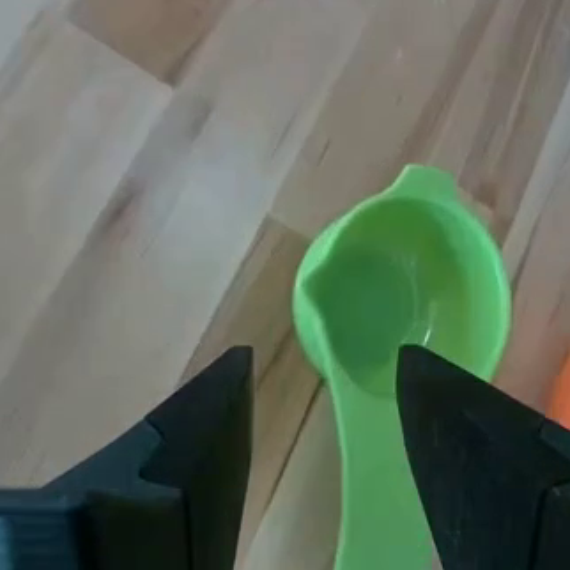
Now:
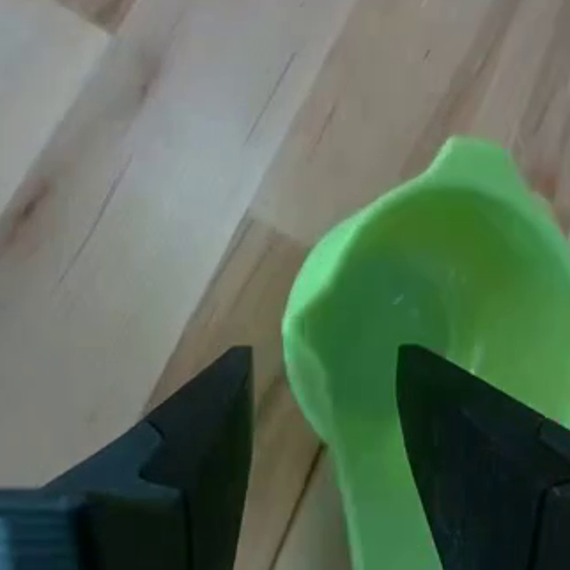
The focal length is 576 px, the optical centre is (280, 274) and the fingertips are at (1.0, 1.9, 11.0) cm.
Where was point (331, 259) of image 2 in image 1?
[325, 249]
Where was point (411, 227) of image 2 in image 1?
[381, 227]
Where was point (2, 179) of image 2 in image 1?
[99, 192]
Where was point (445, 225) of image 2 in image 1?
[406, 225]
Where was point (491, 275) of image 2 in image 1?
[439, 262]
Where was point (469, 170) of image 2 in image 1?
[422, 188]
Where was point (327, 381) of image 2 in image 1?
[325, 332]
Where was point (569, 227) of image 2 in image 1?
[507, 227]
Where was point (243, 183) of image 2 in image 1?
[264, 194]
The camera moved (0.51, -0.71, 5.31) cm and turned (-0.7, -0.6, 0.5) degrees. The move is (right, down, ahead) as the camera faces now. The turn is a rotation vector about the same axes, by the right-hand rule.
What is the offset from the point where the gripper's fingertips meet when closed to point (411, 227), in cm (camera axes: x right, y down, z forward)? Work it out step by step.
In image 1: (381, 227)
Lens distortion: small
Corrected for the turn = (381, 227) rotated by (0.7, 0.6, -0.5) degrees = (387, 219)
Parallax in x = 387 - 411 = -24 px
Pixels from centre = 387 - 280 = 107 px
Depth = (focal length * move right - pixels from centre * move ahead) / parallax = (576 * 0.51 - 107 * 5.31) / (-24) = (293.76 - 568.17) / (-24) = -274.41 / (-24) = 11.4 cm
Right of the camera = (x - centre x) * depth / focal length = (411 - 280) * 11.4 / 576 = 2.6 cm
Down from the camera = (y - centre y) * depth / focal length = (227 - 274) * 11.4 / 576 = -0.9 cm
Offset = (right, down, depth) - fingertips = (2.6, -0.9, 11.4) - (1.0, 1.9, 11.0) = (1.6, -2.8, 0.4) cm
Between the fingers? no
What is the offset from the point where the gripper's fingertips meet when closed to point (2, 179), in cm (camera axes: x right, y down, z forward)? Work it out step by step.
In image 1: (99, 192)
Lens distortion: small
Corrected for the turn = (99, 192) rotated by (0.7, 0.6, -0.5) degrees = (105, 187)
Parallax in x = 105 - 2 = 103 px
Pixels from centre = 105 - 280 = -175 px
Depth = (focal length * move right - pixels from centre * move ahead) / parallax = (576 * 0.51 - (-175) * 5.31) / 103 = (293.76 - (-929.25)) / 103 = 1223.01 / 103 = 11.9 cm
Right of the camera = (x - centre x) * depth / focal length = (2 - 280) * 11.9 / 576 = -5.7 cm
Down from the camera = (y - centre y) * depth / focal length = (179 - 274) * 11.9 / 576 = -2.0 cm
Offset = (right, down, depth) - fingertips = (-5.7, -2.0, 11.9) - (1.0, 1.9, 11.0) = (-6.7, -3.9, 0.9) cm
Between the fingers? no
